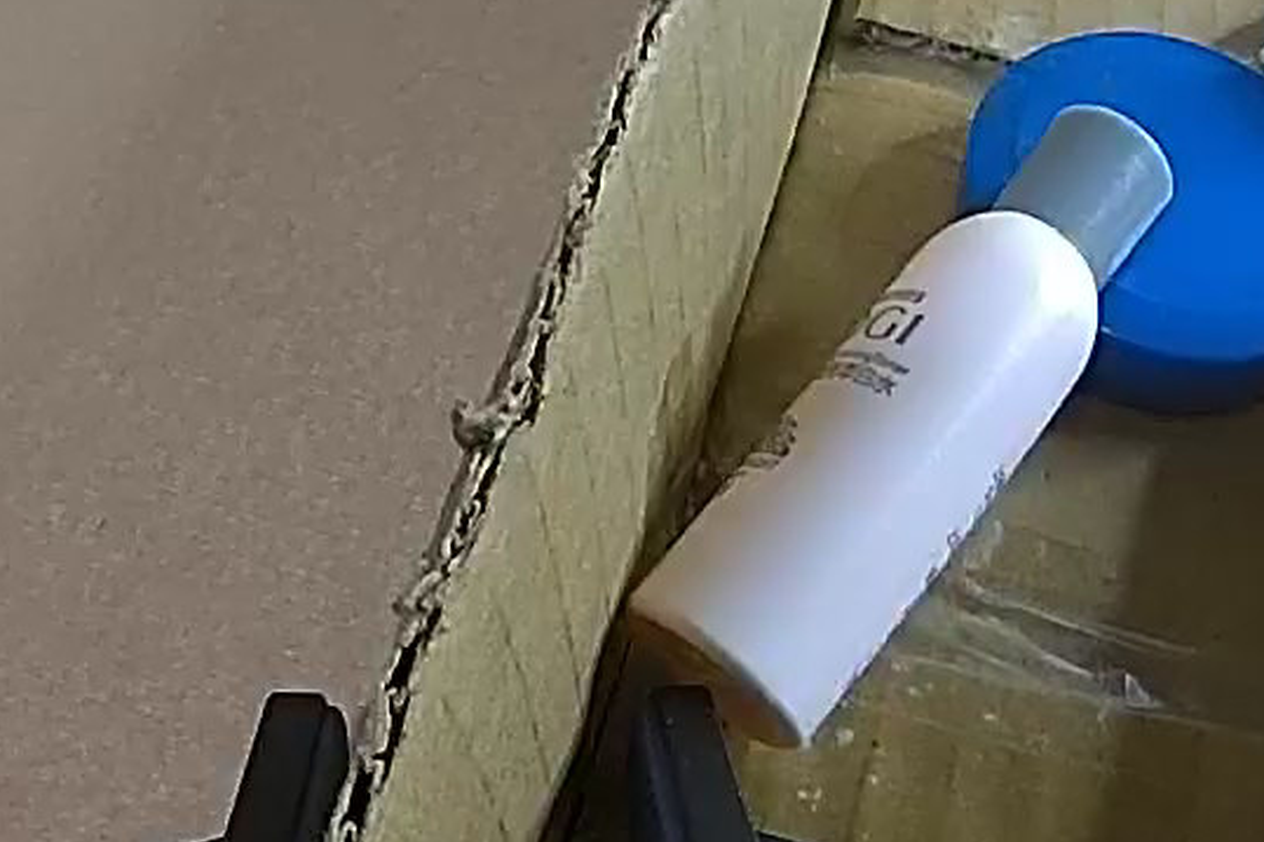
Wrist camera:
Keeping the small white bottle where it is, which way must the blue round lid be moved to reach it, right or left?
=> Left
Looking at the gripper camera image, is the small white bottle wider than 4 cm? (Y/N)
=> N
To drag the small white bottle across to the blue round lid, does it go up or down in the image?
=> Up
